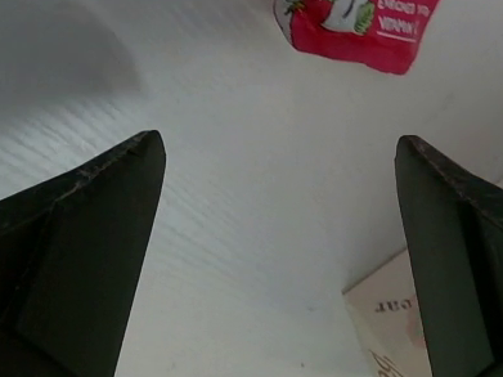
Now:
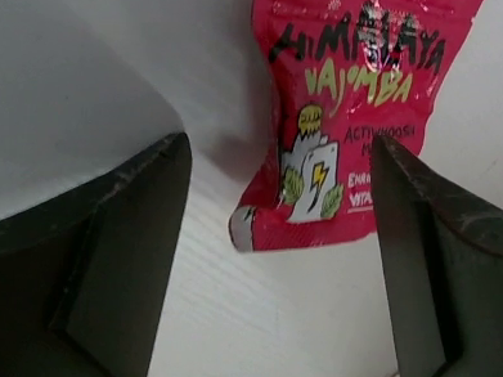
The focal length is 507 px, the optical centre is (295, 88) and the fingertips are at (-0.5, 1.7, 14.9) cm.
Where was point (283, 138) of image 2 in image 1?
out of view
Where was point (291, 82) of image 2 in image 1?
out of view
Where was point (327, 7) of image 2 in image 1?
out of view
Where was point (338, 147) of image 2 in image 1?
out of view
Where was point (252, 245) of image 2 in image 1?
[292, 41]
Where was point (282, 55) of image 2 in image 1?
out of view
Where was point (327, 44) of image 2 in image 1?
out of view
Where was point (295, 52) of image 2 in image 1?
out of view
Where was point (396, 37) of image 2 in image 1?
out of view
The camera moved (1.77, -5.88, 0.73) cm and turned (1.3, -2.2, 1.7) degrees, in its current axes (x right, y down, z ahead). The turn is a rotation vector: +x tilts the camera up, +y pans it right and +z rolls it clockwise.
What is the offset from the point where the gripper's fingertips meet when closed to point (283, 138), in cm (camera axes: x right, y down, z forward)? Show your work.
Match in image 1: out of view, so can't triangulate
Estimated depth ≈ 14.8 cm
Right of the camera = (x - centre x) · depth / focal length = (283 - 295) · 14.8 / 507 = -0.4 cm
Down from the camera = (y - centre y) · depth / focal length = (138 - 88) · 14.8 / 507 = 1.5 cm
Offset = (right, down, depth) - fingertips = (-0.4, 1.5, 14.8) - (-0.5, 1.7, 14.9) = (0.1, -0.2, -0.1) cm
Between the fingers? yes
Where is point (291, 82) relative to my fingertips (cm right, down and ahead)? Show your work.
Match in image 1: out of view, so can't triangulate
Estimated depth ≈ 14.5 cm
Right of the camera = (x - centre x) · depth / focal length = (291 - 295) · 14.5 / 507 = -0.1 cm
Down from the camera = (y - centre y) · depth / focal length = (82 - 88) · 14.5 / 507 = -0.2 cm
Offset = (right, down, depth) - fingertips = (-0.1, -0.2, 14.5) - (-0.5, 1.7, 14.9) = (0.4, -1.9, -0.4) cm
Between the fingers? maybe
